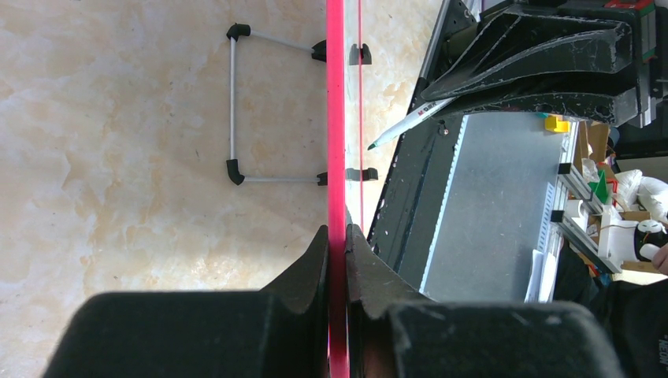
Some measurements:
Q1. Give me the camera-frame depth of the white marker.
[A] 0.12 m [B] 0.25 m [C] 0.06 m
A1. B

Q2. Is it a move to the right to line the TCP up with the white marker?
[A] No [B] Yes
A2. B

